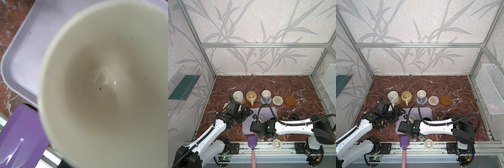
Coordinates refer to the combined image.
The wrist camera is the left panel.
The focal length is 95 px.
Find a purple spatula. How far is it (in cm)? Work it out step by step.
Position in the image: (19, 138)
Opposite edges: (1, 130), (41, 156)
Span in the image = √((41 - 1)² + (156 - 130)²) = 48 px
Physical span ≈ 6.9 cm
Depth = focal length · physical span / span in the image = 95 · 6.9 / 48 = 13.7 cm
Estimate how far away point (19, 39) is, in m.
0.138
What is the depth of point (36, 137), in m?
0.140
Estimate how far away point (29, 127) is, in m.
0.140
